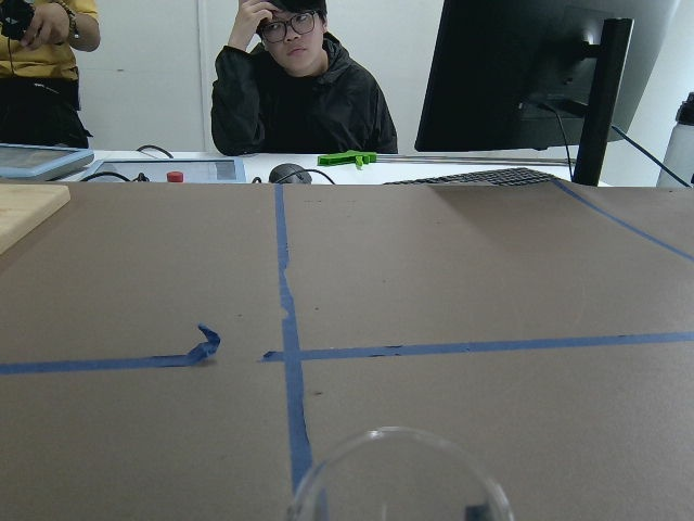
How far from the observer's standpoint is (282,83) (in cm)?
136.1

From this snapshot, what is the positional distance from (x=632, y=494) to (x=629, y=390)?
8.6 cm

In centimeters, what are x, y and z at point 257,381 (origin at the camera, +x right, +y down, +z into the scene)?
(-5.2, 7.0, 28.5)

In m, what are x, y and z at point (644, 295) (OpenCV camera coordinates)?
(0.247, 0.031, 0.418)

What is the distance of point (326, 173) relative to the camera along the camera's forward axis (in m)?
1.166

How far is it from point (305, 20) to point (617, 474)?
1219 millimetres

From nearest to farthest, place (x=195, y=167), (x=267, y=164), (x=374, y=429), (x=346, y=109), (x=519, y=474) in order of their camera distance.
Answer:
(x=519, y=474), (x=374, y=429), (x=195, y=167), (x=267, y=164), (x=346, y=109)

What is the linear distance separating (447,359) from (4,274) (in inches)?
13.46

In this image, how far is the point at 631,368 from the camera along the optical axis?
1.041 ft

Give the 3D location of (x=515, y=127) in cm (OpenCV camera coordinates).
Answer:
(26.9, -21.1, 80.7)

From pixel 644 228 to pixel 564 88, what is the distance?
339mm

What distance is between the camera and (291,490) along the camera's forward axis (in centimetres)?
21.8

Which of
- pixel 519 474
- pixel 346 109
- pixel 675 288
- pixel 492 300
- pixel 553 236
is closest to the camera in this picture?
pixel 519 474

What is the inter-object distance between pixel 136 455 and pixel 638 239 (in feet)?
1.747

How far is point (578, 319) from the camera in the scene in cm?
37.4

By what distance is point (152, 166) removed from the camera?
101.4cm

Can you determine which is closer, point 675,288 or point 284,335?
point 284,335

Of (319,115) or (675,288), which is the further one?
(319,115)

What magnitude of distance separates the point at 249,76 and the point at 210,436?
3.685 ft

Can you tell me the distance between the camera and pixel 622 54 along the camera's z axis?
0.724m

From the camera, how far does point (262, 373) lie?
0.292 m

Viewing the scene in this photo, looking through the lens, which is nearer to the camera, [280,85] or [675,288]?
[675,288]

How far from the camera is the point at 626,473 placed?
0.236 meters
